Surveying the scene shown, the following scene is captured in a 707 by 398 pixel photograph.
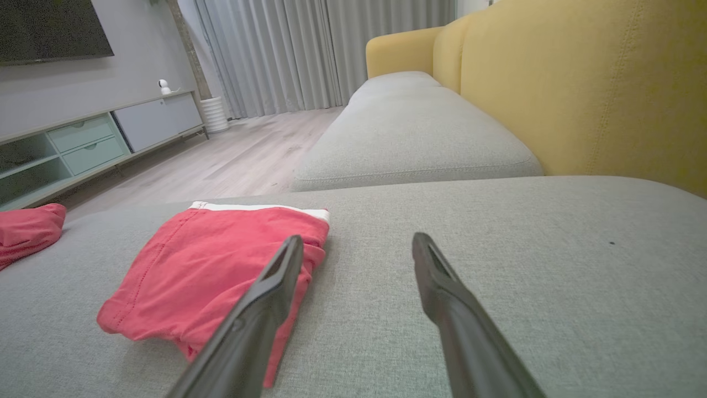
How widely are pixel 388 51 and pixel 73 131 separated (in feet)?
7.938

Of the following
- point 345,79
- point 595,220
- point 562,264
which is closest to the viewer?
point 562,264

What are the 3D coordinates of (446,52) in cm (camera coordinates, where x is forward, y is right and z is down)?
(168.1, 58.2, -106.5)

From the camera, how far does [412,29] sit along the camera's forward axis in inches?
119.47

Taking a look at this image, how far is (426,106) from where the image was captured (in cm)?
90.4

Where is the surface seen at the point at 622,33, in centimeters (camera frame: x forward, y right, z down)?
(38.1, 40.6, -28.5)

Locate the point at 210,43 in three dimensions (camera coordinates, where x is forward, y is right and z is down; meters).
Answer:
(3.311, -1.785, -2.228)

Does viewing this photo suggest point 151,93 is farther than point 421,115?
Yes

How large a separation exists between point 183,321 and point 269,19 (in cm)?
393.4

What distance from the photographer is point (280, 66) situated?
11.105ft

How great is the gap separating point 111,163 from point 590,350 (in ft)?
8.472

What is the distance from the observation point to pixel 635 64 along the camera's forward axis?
382 millimetres

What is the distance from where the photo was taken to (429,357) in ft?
0.568

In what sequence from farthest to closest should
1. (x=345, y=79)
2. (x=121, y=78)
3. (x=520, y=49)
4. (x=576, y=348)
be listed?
(x=345, y=79)
(x=121, y=78)
(x=520, y=49)
(x=576, y=348)

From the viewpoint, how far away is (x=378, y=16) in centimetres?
301.4

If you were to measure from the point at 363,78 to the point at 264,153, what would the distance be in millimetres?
1948

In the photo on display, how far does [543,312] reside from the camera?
18.9 cm

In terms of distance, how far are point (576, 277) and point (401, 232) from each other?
151 mm

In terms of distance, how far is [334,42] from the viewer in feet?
10.454

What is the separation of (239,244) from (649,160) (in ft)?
2.112

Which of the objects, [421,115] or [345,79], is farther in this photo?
[345,79]

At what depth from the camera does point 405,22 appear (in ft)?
9.882

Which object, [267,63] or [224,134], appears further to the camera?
[267,63]
